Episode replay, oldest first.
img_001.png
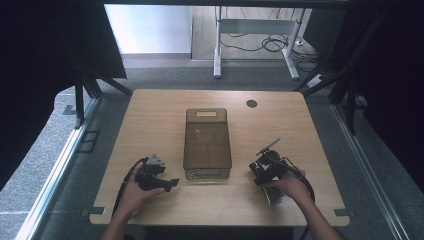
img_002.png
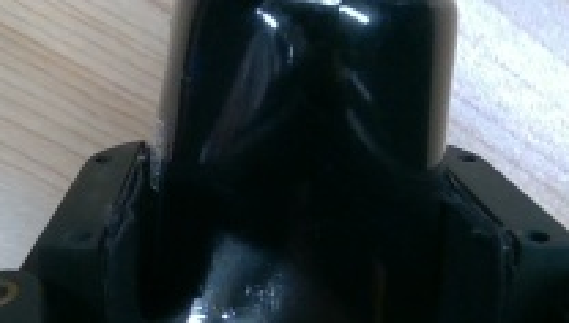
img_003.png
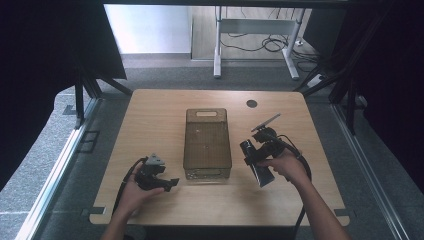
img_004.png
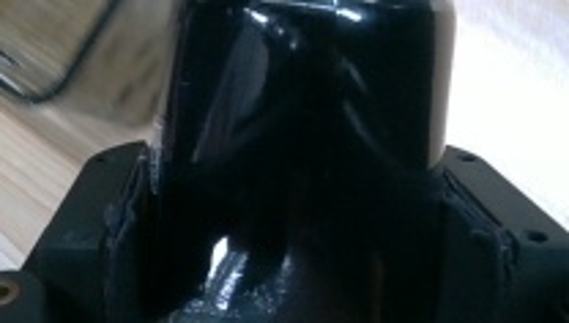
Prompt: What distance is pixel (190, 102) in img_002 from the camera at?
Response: The z-distance from the camera to pixel (190, 102) in img_002 is 7.8cm.

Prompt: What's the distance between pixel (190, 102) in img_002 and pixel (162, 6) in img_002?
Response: distance from pixel (190, 102) in img_002 to pixel (162, 6) in img_002 is roughly 5.6cm

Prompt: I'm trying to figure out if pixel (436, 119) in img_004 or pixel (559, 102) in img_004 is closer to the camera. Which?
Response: Comparing pixel (436, 119) in img_004 with pixel (559, 102) in img_004, the nearer to the camera is pixel (436, 119) in img_004.

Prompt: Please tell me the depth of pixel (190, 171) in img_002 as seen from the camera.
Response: The distance between the lens and pixel (190, 171) in img_002 is 7.9cm.

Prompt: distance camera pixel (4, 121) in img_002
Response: The scene depth at pixel (4, 121) in img_002 is 12.7cm.

